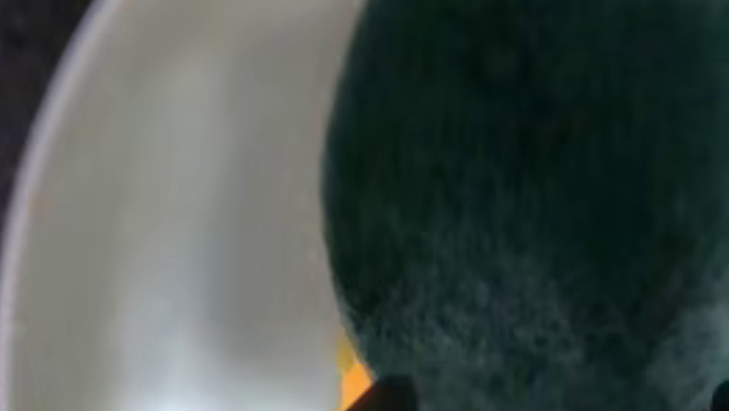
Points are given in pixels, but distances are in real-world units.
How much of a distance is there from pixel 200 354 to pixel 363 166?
0.04 metres

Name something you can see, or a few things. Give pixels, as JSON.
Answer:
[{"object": "green sponge", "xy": [586, 191]}]

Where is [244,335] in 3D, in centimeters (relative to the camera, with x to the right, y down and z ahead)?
(-1.6, 1.9, 14.0)

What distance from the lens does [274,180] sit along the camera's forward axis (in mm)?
139

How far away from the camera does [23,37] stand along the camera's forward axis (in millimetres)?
142

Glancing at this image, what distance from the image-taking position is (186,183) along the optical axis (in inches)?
5.51

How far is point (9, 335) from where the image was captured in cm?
13.6

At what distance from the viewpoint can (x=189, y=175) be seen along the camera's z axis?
0.14 metres

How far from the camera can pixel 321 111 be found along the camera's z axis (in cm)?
13.9

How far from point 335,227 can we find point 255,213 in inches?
0.51

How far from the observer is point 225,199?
0.14 metres

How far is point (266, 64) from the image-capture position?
0.14 m

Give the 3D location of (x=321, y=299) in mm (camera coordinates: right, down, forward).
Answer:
(-6, 14, 139)

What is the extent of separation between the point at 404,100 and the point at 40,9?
5.5 centimetres

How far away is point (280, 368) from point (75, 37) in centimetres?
5.7
